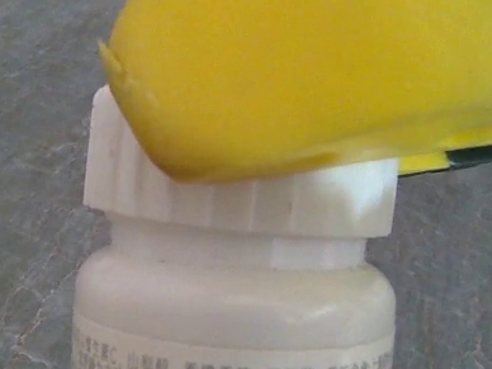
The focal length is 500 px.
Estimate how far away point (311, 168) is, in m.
0.053
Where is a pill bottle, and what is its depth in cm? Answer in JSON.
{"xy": [228, 350], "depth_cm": 5.5}
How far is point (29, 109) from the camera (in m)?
0.382
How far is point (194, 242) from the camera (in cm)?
5.9
